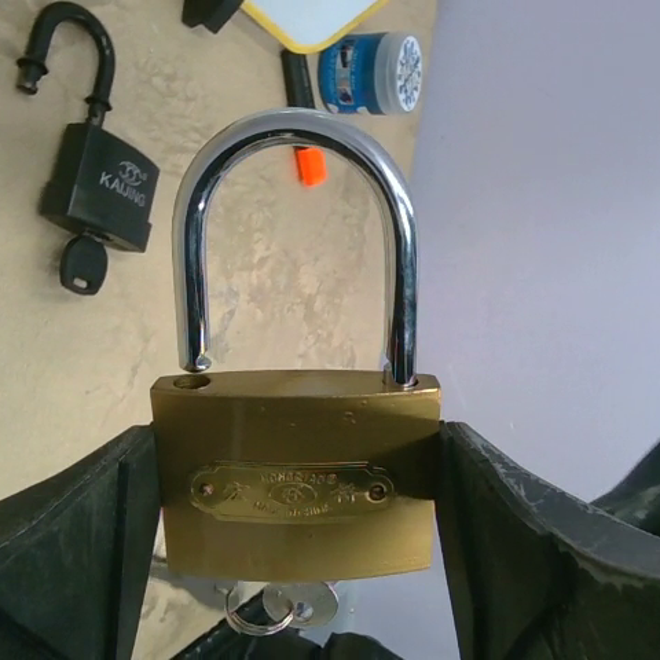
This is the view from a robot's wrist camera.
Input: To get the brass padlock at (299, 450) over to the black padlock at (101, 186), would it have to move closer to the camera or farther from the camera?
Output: Farther.
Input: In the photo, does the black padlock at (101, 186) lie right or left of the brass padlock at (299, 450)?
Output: Left.
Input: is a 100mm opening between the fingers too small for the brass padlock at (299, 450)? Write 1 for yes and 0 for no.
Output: 0
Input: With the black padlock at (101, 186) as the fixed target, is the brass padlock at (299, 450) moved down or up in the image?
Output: Up.
